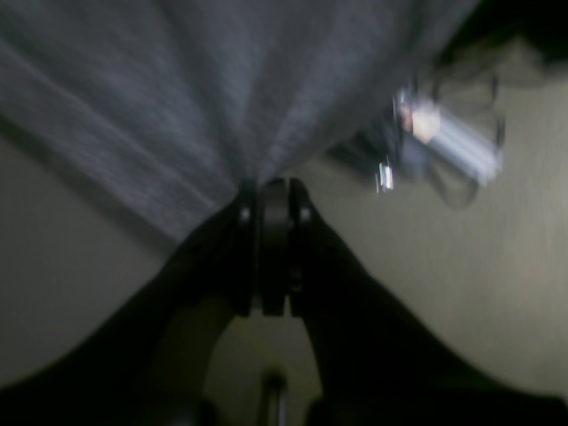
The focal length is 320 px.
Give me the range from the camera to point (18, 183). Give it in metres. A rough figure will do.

About 0.12m

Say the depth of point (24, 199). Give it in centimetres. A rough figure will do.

About 12cm

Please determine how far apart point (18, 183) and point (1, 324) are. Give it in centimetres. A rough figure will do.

About 6cm

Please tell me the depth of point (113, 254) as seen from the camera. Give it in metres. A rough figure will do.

About 0.13m

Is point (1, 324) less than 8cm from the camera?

No

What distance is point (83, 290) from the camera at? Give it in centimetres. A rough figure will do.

About 13cm

